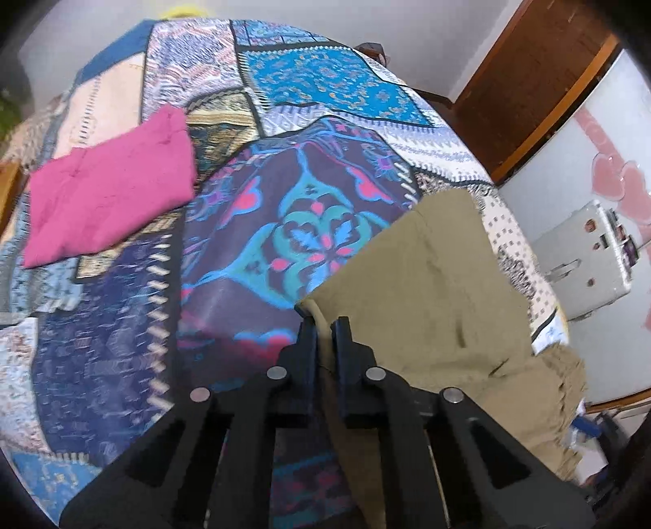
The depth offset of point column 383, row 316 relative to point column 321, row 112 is -9.8 cm.
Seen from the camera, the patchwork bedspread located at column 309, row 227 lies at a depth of 14.7 cm.
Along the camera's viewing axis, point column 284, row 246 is 13.8 cm out.
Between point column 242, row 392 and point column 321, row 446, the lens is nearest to point column 242, row 392.
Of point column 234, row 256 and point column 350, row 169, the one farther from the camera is point column 350, row 169.
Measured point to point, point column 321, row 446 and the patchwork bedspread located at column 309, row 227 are 11.9 cm apart.
